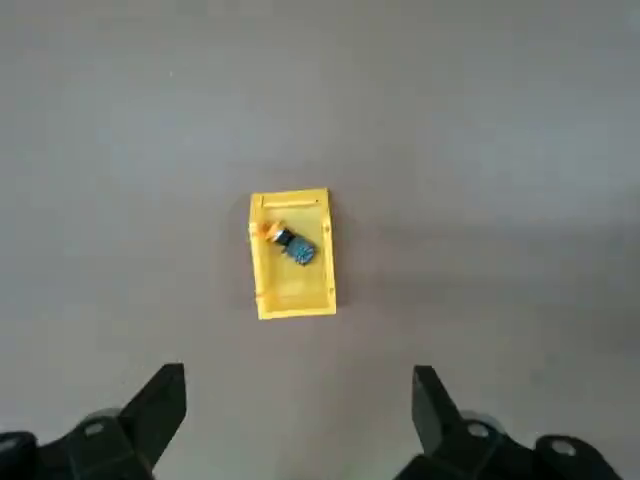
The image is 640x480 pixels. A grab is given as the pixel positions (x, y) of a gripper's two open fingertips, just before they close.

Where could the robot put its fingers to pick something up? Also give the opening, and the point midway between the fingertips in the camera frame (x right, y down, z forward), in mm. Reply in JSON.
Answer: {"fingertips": [[281, 256], [334, 242]], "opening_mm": 87, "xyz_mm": [-22, 6, 620]}

